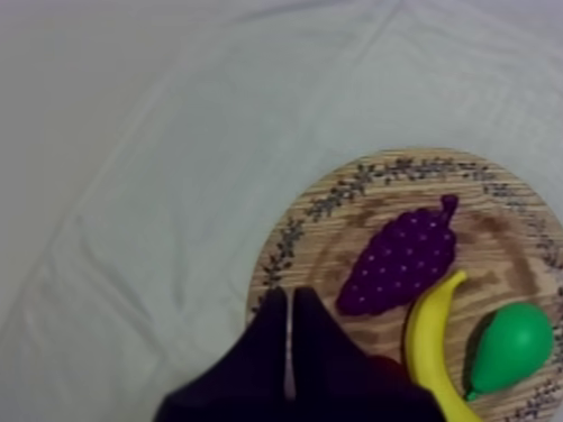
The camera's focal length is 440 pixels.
In this picture, how far from the camera is the surface at (6, 180) in cm?
41.8

Which is nearer in depth, the surface at (166, 33) or the surface at (479, 179)?
surface at (479, 179)

what is distance between the surface at (6, 180) and the surface at (289, 93)
Report lengths in cm.
34.1

I'm wondering how far the surface at (479, 179) is from the surface at (552, 91). Report lengths in cm.
15.4

How far away does the surface at (552, 91) sit from the point where this was shot in cm?
40.8

Is the surface at (289, 93) nearer than 40 cm to the camera or not?
no

